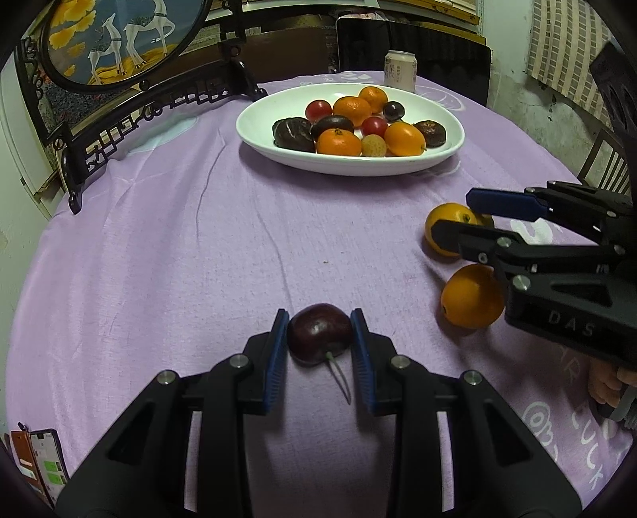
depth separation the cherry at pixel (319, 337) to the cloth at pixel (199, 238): 65 mm
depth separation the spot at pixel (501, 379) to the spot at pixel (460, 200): 90 mm
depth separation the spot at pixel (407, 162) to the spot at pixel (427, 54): 1157 mm
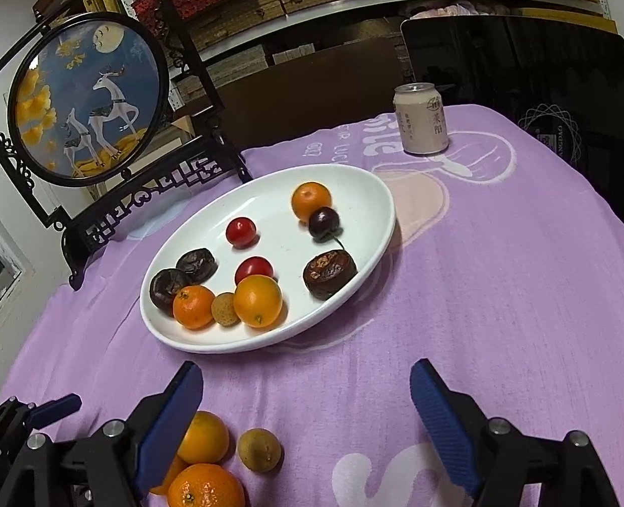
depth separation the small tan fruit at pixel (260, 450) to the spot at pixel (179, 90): 939 mm
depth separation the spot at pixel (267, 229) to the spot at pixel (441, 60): 1719 mm
